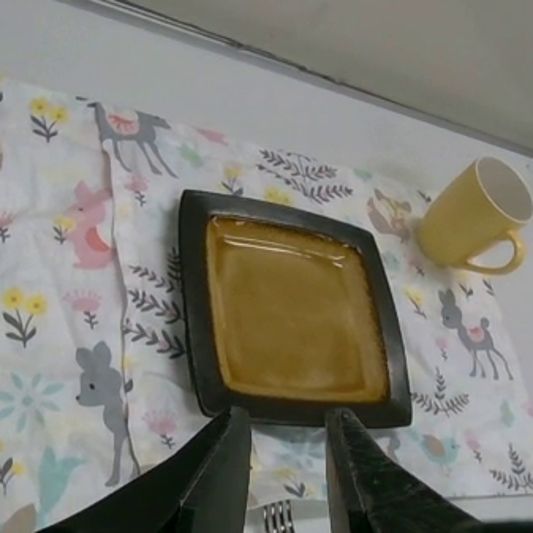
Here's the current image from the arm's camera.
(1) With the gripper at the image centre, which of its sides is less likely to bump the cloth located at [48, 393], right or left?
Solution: Right
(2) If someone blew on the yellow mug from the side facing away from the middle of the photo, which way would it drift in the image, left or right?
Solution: Left
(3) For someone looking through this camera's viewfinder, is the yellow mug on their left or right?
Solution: Right
